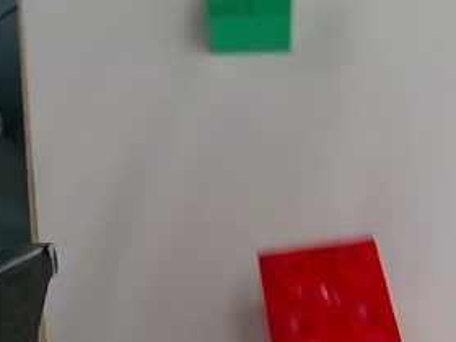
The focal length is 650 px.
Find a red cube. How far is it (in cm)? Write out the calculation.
Location: (326, 298)
Endpoints: (269, 327), (391, 309)
Span in the image = √((391 - 269)² + (327 - 309)²) = 123 px
Actual span ≈ 3.2 cm
Depth = focal length · actual span / span in the image = 650 · 3.2 / 123 = 16.9 cm
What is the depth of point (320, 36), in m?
0.258
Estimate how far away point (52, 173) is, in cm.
22.5
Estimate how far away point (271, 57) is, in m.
0.252
